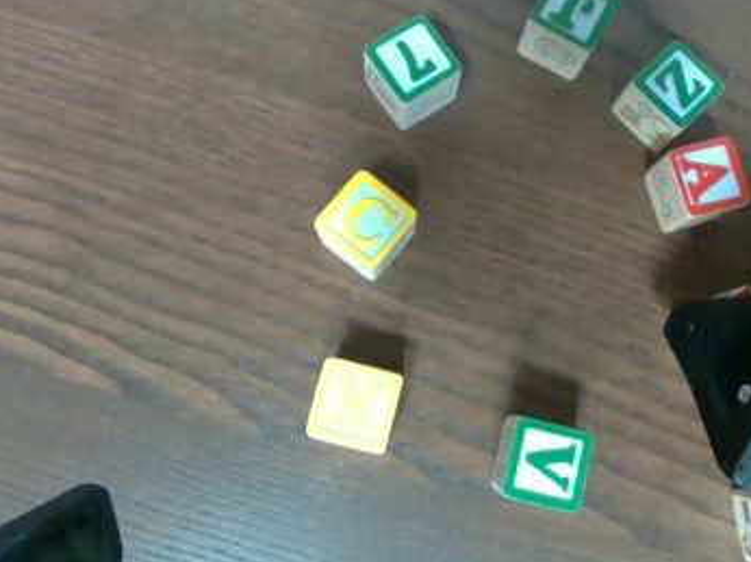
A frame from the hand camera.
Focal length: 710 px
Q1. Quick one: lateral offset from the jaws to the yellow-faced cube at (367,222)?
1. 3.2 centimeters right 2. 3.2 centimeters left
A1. 2

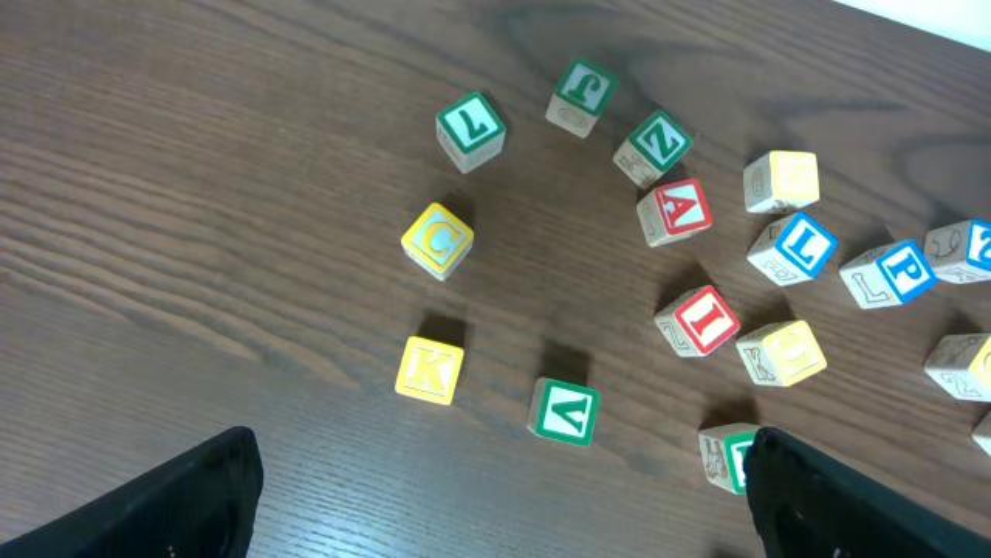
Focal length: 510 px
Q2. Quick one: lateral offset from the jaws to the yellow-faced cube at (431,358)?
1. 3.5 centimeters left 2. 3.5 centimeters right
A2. 1

